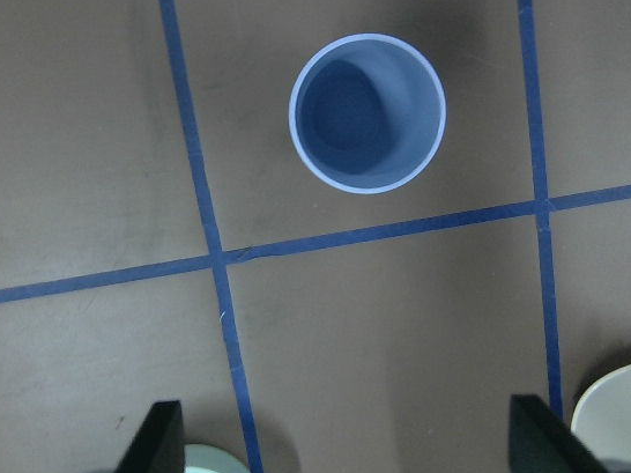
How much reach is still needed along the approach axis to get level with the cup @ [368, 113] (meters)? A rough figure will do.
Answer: 0.22 meters
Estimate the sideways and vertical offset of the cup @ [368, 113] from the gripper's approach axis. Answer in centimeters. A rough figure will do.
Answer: right 3 centimeters, up 11 centimeters
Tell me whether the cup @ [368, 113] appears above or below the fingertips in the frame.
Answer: above
